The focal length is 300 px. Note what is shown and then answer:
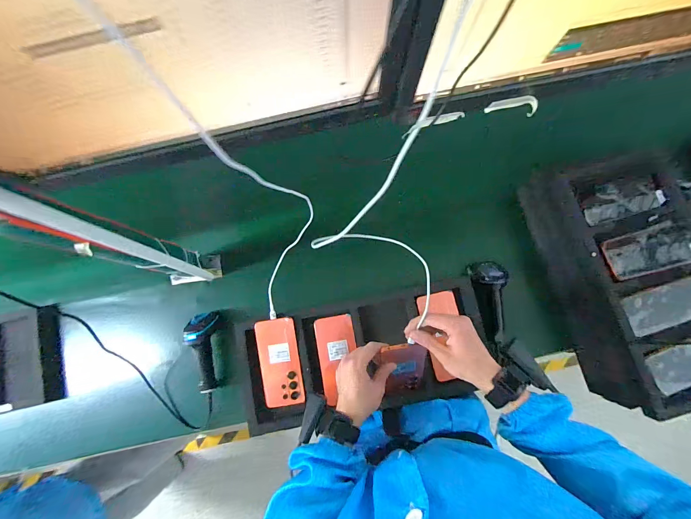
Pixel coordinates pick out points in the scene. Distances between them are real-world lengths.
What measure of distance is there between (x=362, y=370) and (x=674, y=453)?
2167 mm

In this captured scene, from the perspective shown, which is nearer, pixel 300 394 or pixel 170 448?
pixel 300 394

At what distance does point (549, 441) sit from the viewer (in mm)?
363

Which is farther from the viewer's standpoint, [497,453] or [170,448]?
[170,448]

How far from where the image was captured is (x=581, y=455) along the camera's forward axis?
0.34m

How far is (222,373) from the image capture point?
0.68 meters

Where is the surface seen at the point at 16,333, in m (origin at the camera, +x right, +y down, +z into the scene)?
(-0.826, 0.186, 0.759)

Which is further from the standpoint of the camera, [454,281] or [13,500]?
[13,500]

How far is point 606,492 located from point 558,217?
0.53 metres

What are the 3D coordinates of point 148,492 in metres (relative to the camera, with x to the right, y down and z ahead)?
(-0.717, 0.847, 1.102)

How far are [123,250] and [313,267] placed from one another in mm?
328

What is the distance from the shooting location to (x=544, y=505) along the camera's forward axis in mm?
285

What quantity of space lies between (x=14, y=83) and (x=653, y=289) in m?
1.03

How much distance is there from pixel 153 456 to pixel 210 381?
67.3 cm

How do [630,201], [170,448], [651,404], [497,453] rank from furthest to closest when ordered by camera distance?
[170,448]
[630,201]
[651,404]
[497,453]

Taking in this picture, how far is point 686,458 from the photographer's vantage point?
152.0 cm

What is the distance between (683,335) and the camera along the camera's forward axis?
58.2 cm

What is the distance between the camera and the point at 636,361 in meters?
0.56

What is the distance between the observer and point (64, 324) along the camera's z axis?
781 mm

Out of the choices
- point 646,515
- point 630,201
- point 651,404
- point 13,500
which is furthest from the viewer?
point 13,500

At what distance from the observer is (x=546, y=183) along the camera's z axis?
0.68 metres

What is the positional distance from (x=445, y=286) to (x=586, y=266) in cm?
29.1

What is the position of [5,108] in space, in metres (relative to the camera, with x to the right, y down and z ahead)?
(-0.349, -0.155, 0.311)
